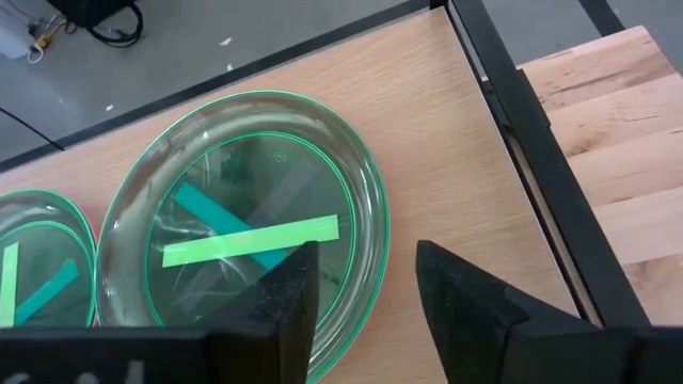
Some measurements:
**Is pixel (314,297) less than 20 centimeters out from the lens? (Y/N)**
Y

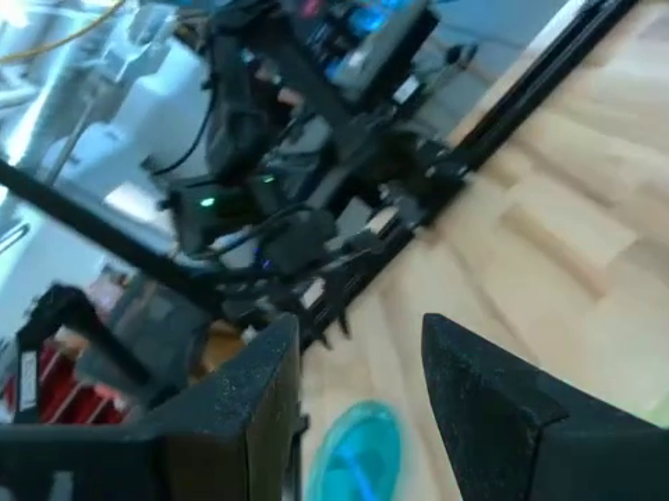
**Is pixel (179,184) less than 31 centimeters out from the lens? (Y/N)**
N

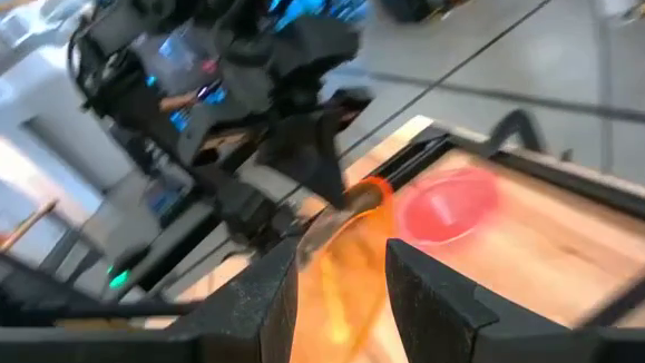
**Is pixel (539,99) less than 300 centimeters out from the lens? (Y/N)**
Y

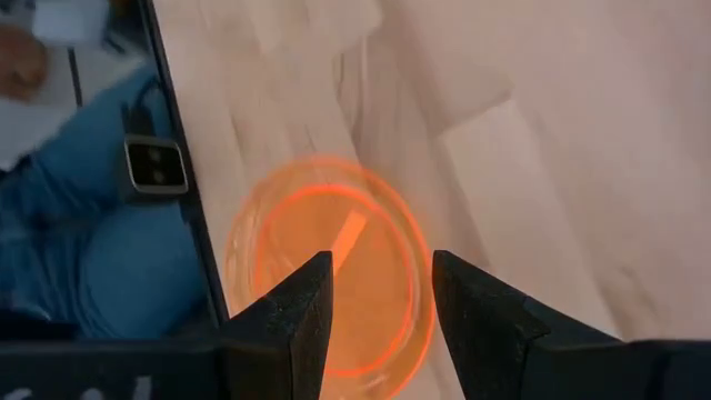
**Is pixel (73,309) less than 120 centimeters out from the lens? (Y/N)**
Y

